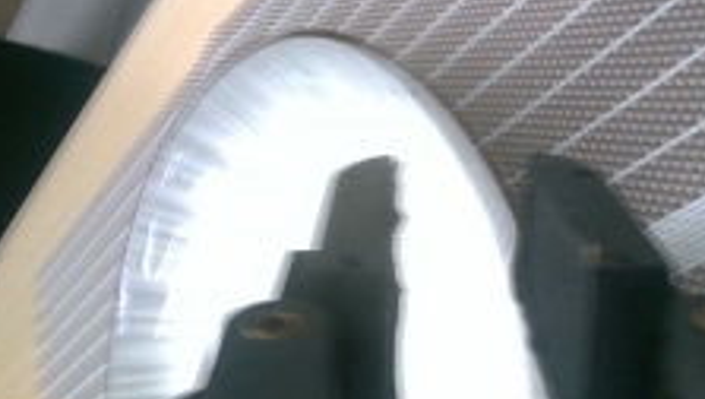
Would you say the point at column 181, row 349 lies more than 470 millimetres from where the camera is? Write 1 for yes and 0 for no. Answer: 0
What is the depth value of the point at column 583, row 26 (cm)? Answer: Roughly 15.1 centimetres from the viewpoint.
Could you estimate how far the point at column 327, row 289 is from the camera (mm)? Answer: Somewhere near 79 millimetres.
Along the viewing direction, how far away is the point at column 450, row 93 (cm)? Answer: Approximately 18.0 centimetres.
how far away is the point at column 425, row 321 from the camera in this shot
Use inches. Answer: That's 7.1 inches.
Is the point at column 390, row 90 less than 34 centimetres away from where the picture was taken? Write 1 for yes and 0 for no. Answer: 1
